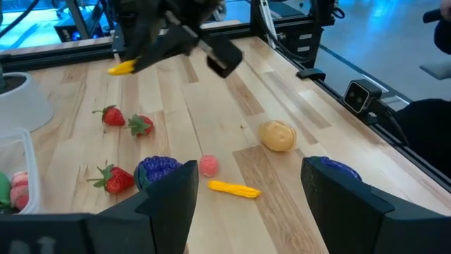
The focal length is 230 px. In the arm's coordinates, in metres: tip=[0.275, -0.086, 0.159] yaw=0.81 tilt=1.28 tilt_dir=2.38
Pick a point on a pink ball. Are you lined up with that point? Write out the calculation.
Pink ball: at (208, 164)
Going straight down, the gripper lands: below the image
Gap right in the image ≈ -0.038 m
Gap up in the image ≈ 0.139 m
Image right, in the arm's axes = (cos(yaw), sin(yaw)) = (cos(0.81), sin(0.81)) = (0.689, 0.724)
Image up, in the arm's axes = (-sin(yaw), cos(yaw)) = (-0.724, 0.689)
Move = gap right × image right + gap up × image up = -0.038 × (0.689, 0.724) + 0.139 × (-0.724, 0.689) = (-0.127, 0.068) m
New position = tip + move = (0.275, -0.086) + (-0.127, 0.068) = (0.148, -0.018) m
Length of the move = √((-0.127)² + 0.068²) = 0.144 m
Lined up (within 0.02 m)? 0.144 ≥ 0.02, so no
